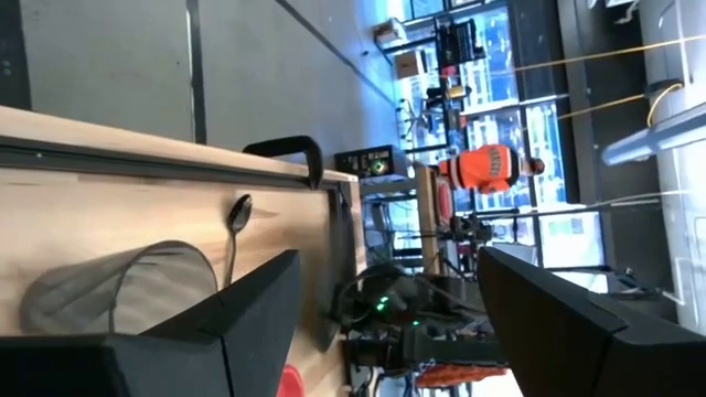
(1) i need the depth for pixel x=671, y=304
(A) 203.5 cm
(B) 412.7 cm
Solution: B
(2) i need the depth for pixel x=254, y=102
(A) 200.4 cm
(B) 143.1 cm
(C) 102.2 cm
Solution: A
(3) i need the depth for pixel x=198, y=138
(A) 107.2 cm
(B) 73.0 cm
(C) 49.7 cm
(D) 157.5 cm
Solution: D
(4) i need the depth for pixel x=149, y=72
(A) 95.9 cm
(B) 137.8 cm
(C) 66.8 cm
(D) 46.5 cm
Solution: B
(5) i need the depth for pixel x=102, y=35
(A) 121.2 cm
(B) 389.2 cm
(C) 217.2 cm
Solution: A
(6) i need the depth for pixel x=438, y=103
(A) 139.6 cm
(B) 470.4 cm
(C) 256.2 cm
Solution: B
